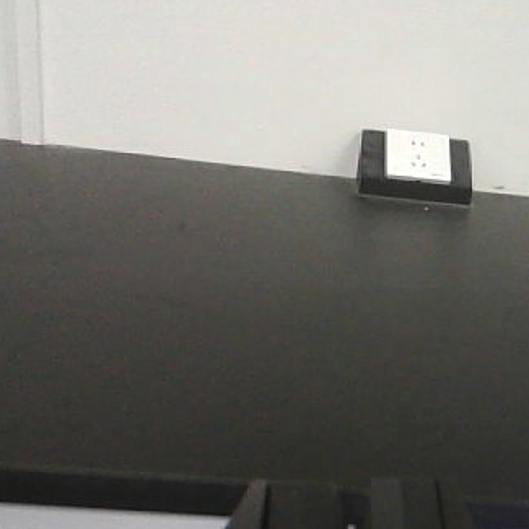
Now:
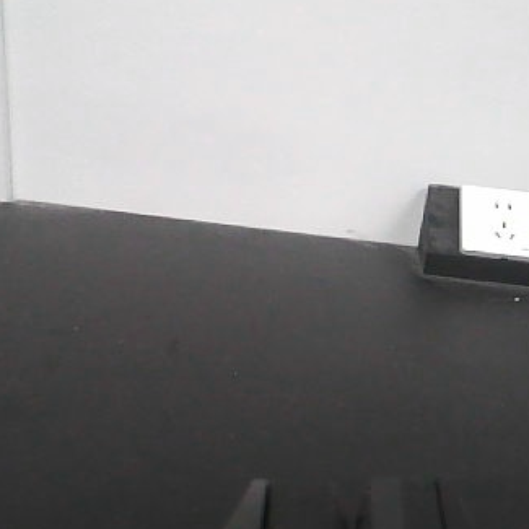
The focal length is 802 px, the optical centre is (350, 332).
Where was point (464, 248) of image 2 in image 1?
[389, 174]
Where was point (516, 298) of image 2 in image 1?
[427, 209]
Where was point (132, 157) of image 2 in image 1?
[136, 109]
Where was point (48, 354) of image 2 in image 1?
[98, 226]
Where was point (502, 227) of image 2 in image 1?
[416, 158]
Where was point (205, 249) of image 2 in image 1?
[195, 176]
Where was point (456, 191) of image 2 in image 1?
[383, 133]
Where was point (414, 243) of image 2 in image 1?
[353, 175]
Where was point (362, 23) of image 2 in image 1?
[309, 6]
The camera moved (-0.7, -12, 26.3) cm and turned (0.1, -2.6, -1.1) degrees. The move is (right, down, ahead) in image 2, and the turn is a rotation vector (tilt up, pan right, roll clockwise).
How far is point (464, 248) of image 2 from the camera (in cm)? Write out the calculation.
Same point in image 1: (389, 174)
Lens distortion: small
Corrected for the turn = (389, 174) rotated by (-0.1, 2.6, 1.1) degrees = (429, 176)
Shift in y = 176 - 248 = -72 px
Pixels from centre = 176 - 332 = -156 px
Depth = (focal length × move down - pixels from centre × move ahead) / shift = (802 × (-12) - (-156) × 26.3) / (-72) = (-9624 - (-4102.8)) / (-72) = -5521.2 / (-72) = 76.7 cm
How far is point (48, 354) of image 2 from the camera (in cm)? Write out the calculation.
Same point in image 1: (98, 226)
Lens distortion: small
Corrected for the turn = (98, 226) rotated by (-0.1, 2.6, 1.1) degrees = (140, 224)
Shift in y = 224 - 354 = -130 px
Pixels from centre = 224 - 332 = -108 px
Depth = (focal length × move down - pixels from centre × move ahead) / shift = (802 × (-12) - (-108) × 26.3) / (-130) = (-9624 - (-2840.4)) / (-130) = -6783.6 / (-130) = 52.2 cm
